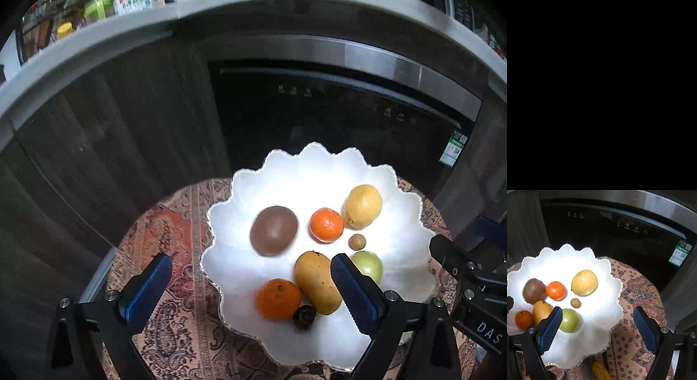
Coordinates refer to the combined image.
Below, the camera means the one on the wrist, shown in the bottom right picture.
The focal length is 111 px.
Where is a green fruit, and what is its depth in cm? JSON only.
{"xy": [570, 320], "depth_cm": 18.7}
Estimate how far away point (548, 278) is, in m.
0.280
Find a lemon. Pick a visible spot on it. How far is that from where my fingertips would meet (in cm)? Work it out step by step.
Where the fingertips would meet: pixel (598, 308), depth ≈ 12.9 cm
Lemon: pixel (584, 282), depth ≈ 23.0 cm
Forward = object depth - fingertip depth = 23.0 - 12.9 = 10.1 cm
Right of the fingertips ≈ -2.9 cm
Down from the fingertips ≈ -2.6 cm
Distance = sqrt(forward^2 + right^2 + down^2) = sqrt(10.1^2 + (-2.9)^2 + (-2.6)^2) = 10.8 cm
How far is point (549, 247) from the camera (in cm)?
56.7
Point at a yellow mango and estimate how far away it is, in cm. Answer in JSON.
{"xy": [541, 311], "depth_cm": 19.6}
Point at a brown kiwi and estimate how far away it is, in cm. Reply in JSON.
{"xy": [534, 291], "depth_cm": 22.1}
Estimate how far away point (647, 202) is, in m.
0.205
